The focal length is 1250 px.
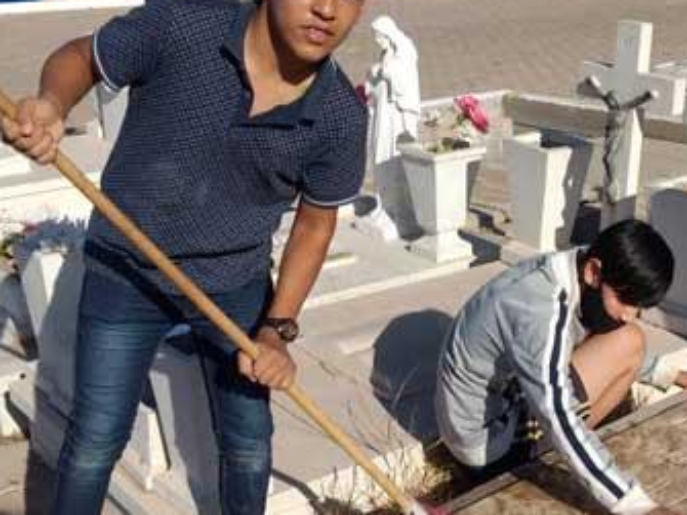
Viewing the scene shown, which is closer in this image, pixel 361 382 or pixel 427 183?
pixel 361 382

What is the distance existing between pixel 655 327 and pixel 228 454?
7.03 ft

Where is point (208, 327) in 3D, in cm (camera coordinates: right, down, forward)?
(-29, 15, 279)

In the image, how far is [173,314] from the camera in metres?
2.76

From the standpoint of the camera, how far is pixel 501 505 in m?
3.08

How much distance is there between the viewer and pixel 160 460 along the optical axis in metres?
3.57

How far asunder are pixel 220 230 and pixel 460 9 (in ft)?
50.3

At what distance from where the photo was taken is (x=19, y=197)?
6.67 metres

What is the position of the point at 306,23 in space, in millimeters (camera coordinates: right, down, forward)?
(-69, -451, 2450)

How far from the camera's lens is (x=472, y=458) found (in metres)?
3.40

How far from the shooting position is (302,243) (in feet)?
9.21

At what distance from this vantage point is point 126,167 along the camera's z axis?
2648 mm

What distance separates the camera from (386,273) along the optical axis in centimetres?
538

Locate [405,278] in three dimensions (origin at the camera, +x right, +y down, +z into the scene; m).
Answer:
(0.26, 0.09, 5.34)

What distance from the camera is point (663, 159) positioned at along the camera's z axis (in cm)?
816

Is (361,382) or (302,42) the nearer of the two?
(302,42)

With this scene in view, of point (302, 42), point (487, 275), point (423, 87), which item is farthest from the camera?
point (423, 87)

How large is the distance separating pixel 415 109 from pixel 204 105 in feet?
12.3

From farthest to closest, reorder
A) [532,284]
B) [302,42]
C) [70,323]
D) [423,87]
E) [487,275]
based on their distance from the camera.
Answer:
[423,87] > [487,275] > [70,323] > [532,284] > [302,42]

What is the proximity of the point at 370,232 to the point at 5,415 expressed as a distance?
204 centimetres

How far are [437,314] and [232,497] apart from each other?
74.3 inches

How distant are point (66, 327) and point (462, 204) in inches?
86.8

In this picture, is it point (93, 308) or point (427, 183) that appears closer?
point (93, 308)
